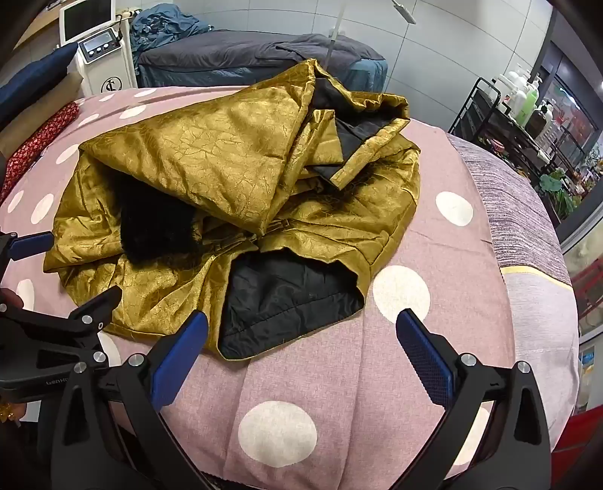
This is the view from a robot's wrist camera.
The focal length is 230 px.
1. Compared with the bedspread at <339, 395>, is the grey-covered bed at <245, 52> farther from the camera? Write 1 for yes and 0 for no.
1
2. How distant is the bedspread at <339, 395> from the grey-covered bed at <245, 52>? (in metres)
1.118 m
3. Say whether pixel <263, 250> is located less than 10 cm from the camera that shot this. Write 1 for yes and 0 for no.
0
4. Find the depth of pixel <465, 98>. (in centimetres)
84.8 cm
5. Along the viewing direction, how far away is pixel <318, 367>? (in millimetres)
163 mm
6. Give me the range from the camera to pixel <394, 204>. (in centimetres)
26.1 cm
